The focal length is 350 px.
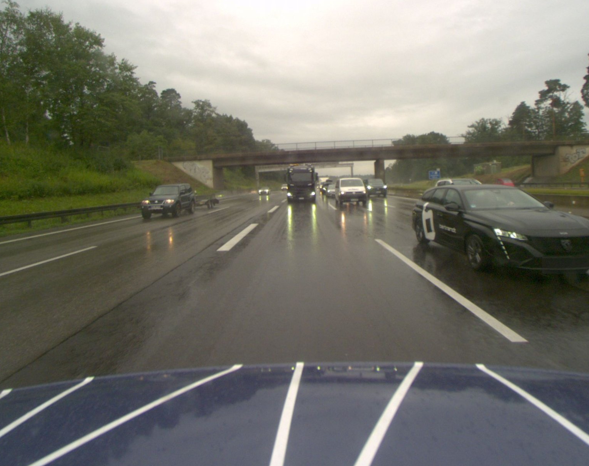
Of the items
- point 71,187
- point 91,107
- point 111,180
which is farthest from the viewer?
point 91,107

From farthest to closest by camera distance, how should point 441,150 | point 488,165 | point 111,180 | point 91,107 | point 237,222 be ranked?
1. point 488,165
2. point 441,150
3. point 91,107
4. point 111,180
5. point 237,222

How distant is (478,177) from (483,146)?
3171 cm

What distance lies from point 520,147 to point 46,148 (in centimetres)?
5574

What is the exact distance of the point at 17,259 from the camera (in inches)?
356

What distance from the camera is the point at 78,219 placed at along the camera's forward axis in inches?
722

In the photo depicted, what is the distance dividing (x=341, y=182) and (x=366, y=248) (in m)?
17.0

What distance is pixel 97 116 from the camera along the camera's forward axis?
28564 mm

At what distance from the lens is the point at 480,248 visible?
581 centimetres

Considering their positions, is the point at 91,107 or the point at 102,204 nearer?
the point at 102,204

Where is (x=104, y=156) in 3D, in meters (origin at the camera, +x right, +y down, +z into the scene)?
(-16.26, -6.60, 29.92)

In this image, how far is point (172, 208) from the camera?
61.0ft

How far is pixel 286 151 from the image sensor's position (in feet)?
158

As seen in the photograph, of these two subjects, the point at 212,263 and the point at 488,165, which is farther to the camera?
the point at 488,165

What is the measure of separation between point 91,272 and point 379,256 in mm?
6024

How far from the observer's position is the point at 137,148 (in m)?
63.8

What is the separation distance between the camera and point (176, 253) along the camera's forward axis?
9144 mm

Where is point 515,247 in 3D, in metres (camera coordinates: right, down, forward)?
(3.50, 0.21, 5.55)

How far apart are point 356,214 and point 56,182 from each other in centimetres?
1970

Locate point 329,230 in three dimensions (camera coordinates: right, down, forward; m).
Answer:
(1.24, -0.12, 12.24)

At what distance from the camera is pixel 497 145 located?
46437 mm

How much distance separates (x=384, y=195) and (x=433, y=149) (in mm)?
16392

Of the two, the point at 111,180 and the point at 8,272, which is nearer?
the point at 8,272
